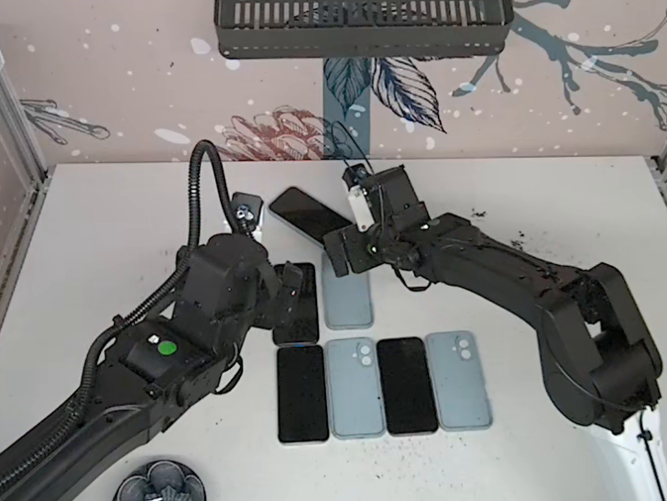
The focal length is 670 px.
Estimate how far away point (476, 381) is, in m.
0.959
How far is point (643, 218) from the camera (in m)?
1.176
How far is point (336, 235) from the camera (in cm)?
96.5
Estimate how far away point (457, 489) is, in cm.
86.4
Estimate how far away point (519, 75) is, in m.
1.164
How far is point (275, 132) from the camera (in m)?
1.246
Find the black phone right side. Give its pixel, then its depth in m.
(403, 370), 0.969 m
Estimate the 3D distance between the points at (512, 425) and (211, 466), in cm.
41.5
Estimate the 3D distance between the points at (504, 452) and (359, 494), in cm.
20.7
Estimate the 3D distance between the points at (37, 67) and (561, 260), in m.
0.940
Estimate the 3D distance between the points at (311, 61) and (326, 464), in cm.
64.5
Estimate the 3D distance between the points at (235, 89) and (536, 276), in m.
0.692
